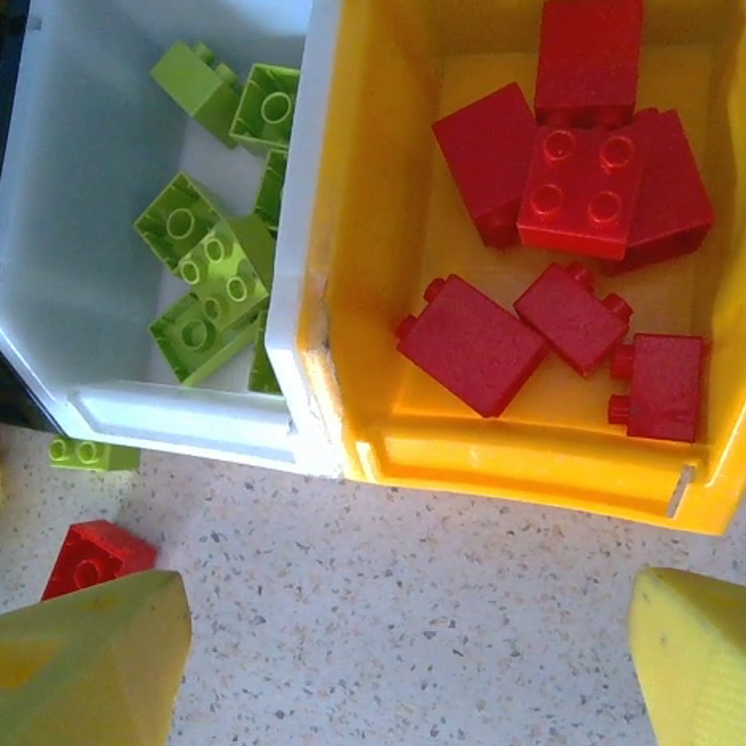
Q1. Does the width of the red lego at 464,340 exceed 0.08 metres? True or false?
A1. false

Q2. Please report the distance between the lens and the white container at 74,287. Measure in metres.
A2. 0.228

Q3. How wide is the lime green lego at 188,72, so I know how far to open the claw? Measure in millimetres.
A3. 24

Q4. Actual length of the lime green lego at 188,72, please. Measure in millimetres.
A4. 36

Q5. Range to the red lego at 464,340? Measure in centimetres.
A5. 20.2

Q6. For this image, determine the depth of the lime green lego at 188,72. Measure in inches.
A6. 9.7

